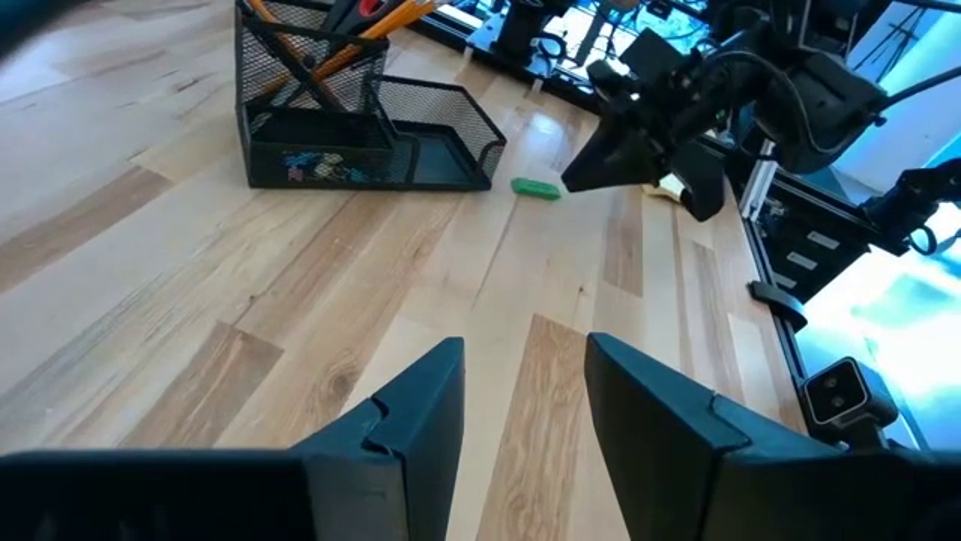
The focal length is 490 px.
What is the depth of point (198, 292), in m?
0.278
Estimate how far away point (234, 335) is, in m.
0.267
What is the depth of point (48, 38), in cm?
39.4
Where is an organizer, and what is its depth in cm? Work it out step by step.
Location: (358, 129)
Edges: (238, 93), (470, 97)
Span in pixels = √((470 - 238)² + (97 - 93)²) = 232 px
Physical span ≈ 21.3 cm
Depth = focal length × physical span / span in pixels = 490 × 21.3 / 232 = 45.0 cm
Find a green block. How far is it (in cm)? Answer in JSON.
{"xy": [535, 188], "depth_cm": 48.6}
